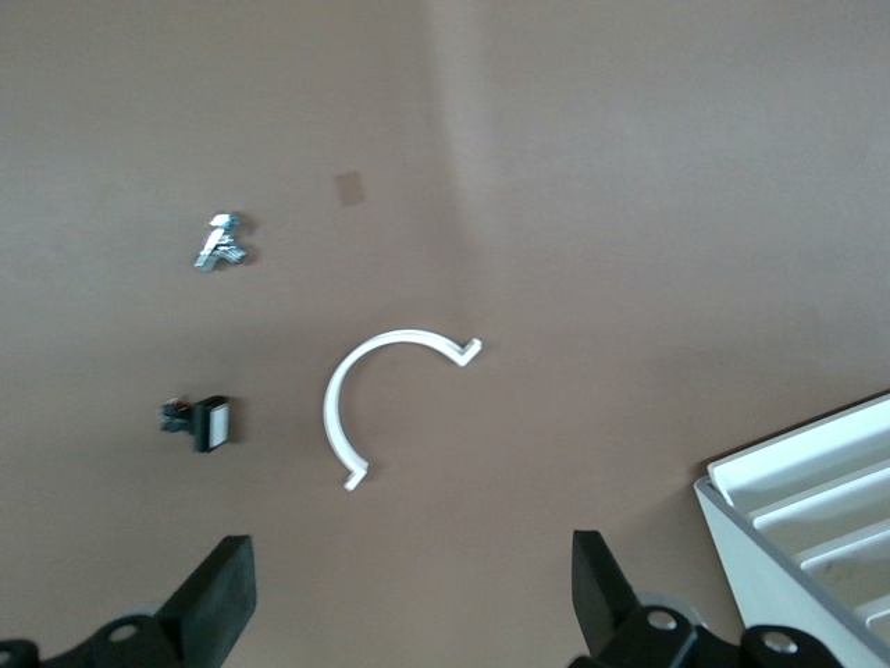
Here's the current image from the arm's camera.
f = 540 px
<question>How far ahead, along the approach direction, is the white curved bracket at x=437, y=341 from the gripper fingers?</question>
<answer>14.5 inches</answer>
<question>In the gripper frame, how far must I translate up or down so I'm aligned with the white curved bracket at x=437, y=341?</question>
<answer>Up 1.1 inches</answer>
